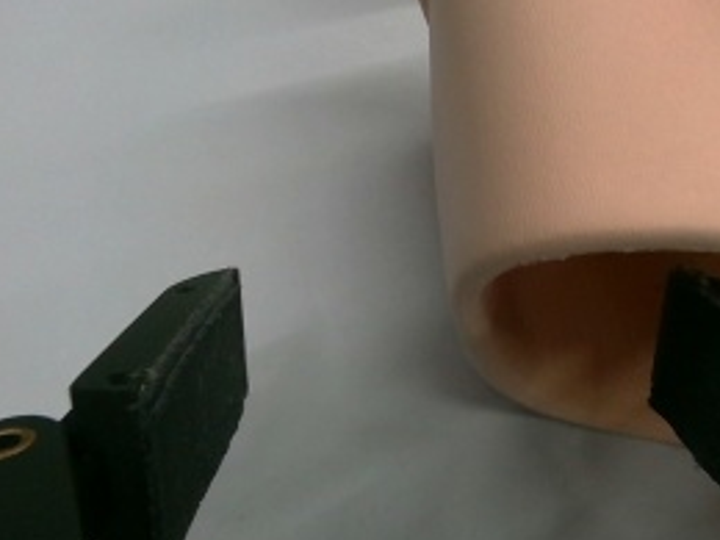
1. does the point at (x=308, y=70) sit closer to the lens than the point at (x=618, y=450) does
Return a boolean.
false
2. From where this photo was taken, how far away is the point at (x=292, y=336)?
14.9cm
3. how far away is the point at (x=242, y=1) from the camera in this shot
25.7cm
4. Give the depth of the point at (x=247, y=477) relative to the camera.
12.6cm
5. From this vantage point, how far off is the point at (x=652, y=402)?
9.6cm
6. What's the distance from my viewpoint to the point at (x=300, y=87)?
21.8cm
